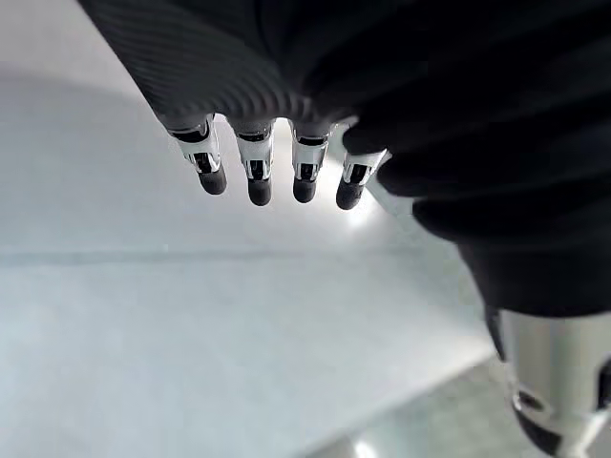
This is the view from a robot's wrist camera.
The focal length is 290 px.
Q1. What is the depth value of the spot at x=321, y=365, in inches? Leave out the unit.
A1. 33.8

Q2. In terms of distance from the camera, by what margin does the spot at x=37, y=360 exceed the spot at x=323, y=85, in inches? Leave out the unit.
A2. 18.2

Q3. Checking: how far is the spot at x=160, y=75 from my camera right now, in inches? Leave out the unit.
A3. 4.0

